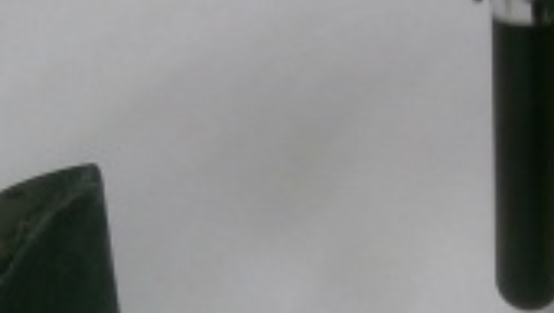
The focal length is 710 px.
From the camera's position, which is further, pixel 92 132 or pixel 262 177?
pixel 92 132

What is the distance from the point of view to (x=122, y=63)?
1.220 ft

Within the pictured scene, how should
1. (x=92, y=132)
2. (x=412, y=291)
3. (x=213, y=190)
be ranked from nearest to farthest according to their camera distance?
1. (x=412, y=291)
2. (x=213, y=190)
3. (x=92, y=132)

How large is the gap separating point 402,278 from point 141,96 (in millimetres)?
159

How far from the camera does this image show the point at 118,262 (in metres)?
0.27

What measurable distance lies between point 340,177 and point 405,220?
36 mm

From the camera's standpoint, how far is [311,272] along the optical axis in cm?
26.4

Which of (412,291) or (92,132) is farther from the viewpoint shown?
(92,132)

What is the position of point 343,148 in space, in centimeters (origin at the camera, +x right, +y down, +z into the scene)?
(3.1, -0.4, 32.1)

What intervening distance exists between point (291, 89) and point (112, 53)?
0.10m

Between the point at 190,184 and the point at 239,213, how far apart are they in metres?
0.03

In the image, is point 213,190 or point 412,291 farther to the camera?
point 213,190

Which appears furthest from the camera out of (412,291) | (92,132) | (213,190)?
(92,132)

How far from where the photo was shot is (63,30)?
394 millimetres

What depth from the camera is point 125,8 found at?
416 mm

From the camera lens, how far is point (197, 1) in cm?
42.6

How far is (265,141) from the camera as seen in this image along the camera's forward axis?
0.32 m

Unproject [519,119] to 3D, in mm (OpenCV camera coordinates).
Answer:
(50, -8, 141)

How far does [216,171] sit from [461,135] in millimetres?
117

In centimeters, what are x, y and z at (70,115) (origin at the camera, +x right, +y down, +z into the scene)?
(-9.2, -1.9, 33.5)

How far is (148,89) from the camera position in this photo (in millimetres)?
354

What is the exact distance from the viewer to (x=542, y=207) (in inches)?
5.93

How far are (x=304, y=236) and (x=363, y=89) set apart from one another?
0.11 meters
